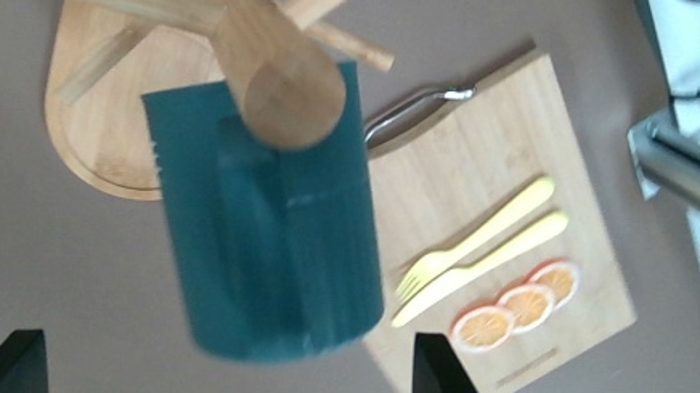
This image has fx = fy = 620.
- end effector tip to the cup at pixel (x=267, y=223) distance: 4 centimeters.
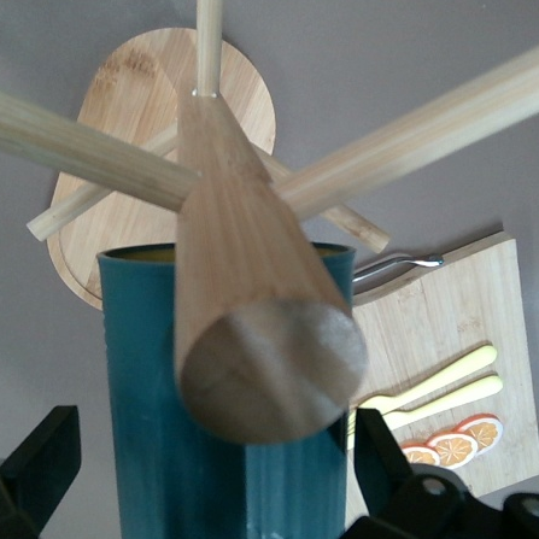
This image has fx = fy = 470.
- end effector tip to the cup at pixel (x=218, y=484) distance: 6 centimeters.
